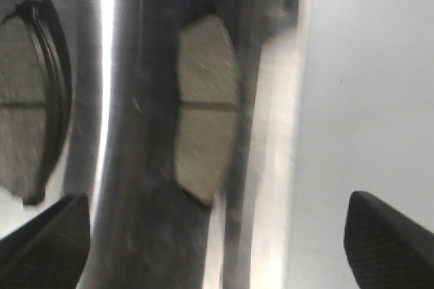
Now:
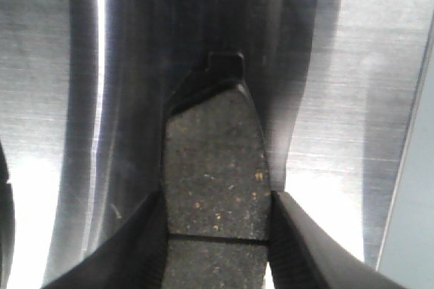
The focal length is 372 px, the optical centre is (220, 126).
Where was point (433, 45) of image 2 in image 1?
[306, 6]
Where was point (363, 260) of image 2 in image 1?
[282, 148]
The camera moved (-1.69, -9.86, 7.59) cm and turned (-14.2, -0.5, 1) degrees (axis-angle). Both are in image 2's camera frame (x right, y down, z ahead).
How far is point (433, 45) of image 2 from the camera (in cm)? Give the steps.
Match in image 1: (306, 6)
Lens distortion: small
Corrected for the turn = (306, 6) rotated by (14.2, 0.5, -1) degrees = (317, -109)
Parallax in y = -109 - 45 = -154 px
Pixels from centre = -109 - 126 = -235 px
Depth = (focal length × move down - pixels from centre × move ahead) / parallax = (372 × (-9.86) - (-235) × 7.59) / (-154) = (-3667.92 - (-1783.65)) / (-154) = -1884.27 / (-154) = 12.2 cm
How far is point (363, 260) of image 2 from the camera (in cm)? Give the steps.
Match in image 1: (282, 148)
Lens distortion: small
Corrected for the turn = (282, 148) rotated by (14.2, 0.5, -1) degrees = (286, 54)
Parallax in y = 54 - 260 = -206 px
Pixels from centre = 54 - 126 = -72 px
Depth = (focal length × move down - pixels from centre × move ahead) / parallax = (372 × (-9.86) - (-72) × 7.59) / (-206) = (-3667.92 - (-546.48)) / (-206) = -3121.44 / (-206) = 15.2 cm
